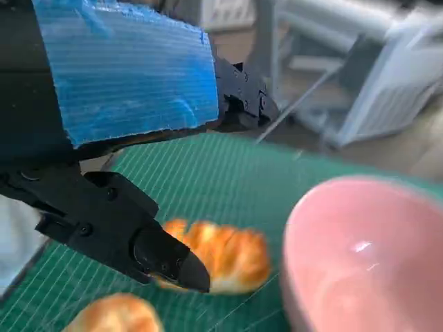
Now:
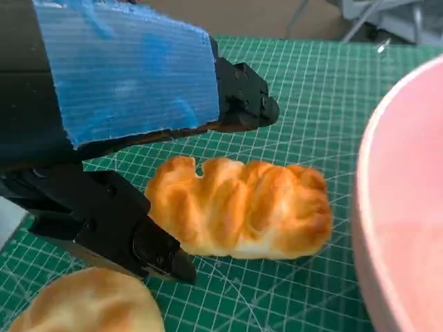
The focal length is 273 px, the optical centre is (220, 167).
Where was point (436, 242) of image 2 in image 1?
[322, 283]
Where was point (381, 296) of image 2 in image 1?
[294, 296]
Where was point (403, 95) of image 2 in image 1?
[306, 204]
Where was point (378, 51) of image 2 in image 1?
[296, 158]
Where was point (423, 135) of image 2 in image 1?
[315, 223]
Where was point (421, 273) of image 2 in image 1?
[314, 301]
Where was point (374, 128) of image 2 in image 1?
[293, 221]
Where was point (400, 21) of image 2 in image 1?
[311, 118]
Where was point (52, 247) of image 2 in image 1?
[65, 283]
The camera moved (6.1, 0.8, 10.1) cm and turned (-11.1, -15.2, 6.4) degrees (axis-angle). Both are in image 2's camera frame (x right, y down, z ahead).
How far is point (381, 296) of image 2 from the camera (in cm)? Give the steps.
Same point in image 1: (294, 296)
Lens distortion: small
Without the rotation = (294, 296) rotated by (11.1, 15.2, -6.4) degrees = (384, 234)
Shift in y = 234 - 296 = -62 px
Pixels from centre = 234 - 167 = 67 px
Depth = (focal length * move down - pixels from centre * move ahead) / shift = (273 * 0.8 - 67 * 10.1) / (-62) = (218.4 - 676.7) / (-62) = -458.3 / (-62) = 7.4 cm
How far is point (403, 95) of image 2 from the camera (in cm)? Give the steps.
Same point in image 1: (306, 204)
Lens distortion: small
Without the rotation = (306, 204) rotated by (11.1, 15.2, -6.4) degrees = (396, 137)
Shift in y = 137 - 95 = 42 px
Pixels from centre = 137 - 167 = -30 px
Depth = (focal length * move down - pixels from centre * move ahead) / shift = (273 * 0.8 - (-30) * 10.1) / 42 = (218.4 - (-303)) / 42 = 521.4 / 42 = 12.4 cm
